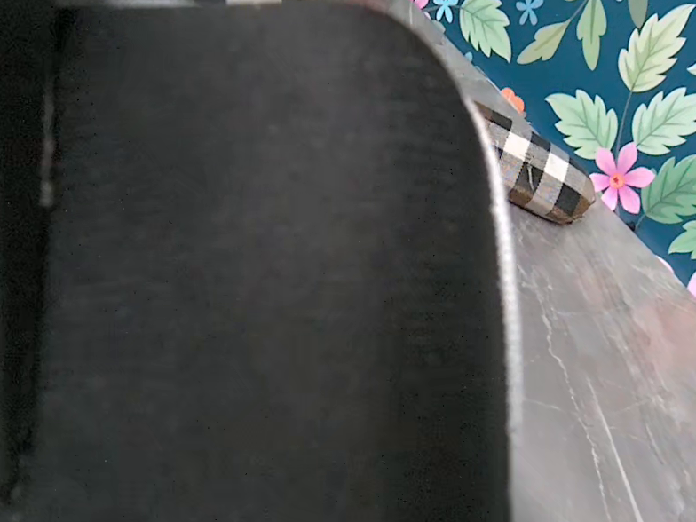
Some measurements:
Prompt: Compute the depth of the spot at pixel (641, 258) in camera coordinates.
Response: Approximately 492mm.

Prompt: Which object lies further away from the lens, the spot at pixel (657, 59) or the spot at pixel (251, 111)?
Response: The spot at pixel (657, 59) is deeper.

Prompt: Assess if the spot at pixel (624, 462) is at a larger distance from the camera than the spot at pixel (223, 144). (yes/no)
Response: Yes

